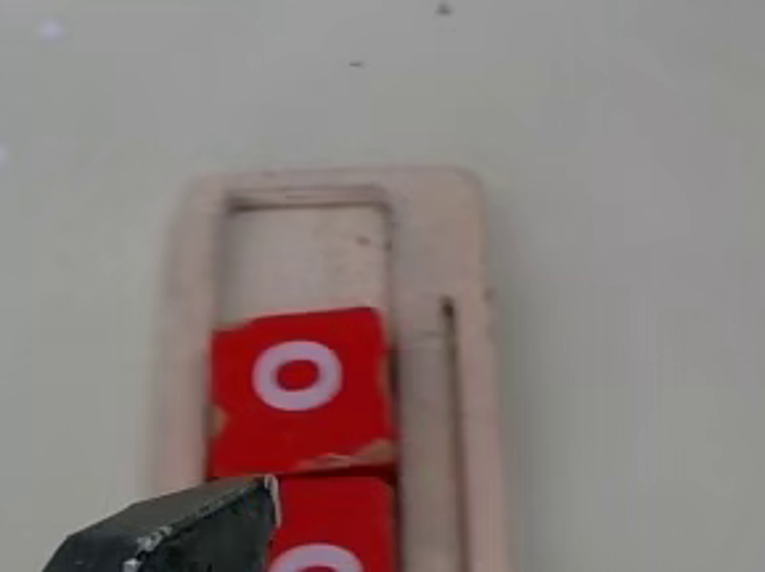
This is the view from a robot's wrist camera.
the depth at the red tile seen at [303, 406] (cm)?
17.6
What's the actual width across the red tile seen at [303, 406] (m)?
0.030
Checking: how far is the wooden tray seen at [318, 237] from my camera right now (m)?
0.203
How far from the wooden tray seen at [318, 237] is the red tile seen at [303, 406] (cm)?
4.4
